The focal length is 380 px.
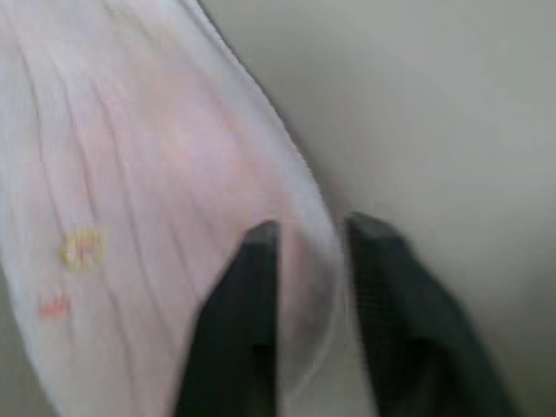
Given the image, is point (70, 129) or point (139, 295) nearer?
point (139, 295)

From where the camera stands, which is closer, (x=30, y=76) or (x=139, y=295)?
(x=139, y=295)

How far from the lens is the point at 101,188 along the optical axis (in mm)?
135

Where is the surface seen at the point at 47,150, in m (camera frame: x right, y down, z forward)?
(-0.093, -0.023, 0.150)

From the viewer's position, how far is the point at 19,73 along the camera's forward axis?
0.582 ft

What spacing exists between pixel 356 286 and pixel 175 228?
62mm

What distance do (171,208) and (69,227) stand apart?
1.50 inches

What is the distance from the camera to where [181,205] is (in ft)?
0.414

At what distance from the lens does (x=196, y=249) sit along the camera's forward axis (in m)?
0.118

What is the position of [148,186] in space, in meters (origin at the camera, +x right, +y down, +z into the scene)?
(-0.046, -0.008, 0.132)

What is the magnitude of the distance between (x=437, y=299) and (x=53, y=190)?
136 millimetres

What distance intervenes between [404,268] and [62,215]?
0.119 meters

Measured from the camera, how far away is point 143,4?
20.4 centimetres

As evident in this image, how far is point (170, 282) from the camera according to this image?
112mm

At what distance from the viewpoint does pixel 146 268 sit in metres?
0.113

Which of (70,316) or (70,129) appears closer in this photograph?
(70,316)

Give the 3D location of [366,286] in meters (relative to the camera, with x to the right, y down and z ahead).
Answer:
(0.019, 0.017, 0.081)

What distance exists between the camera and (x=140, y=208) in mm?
124

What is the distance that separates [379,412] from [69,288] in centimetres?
9.2

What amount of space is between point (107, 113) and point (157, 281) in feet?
0.289

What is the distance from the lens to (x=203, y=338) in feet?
0.212
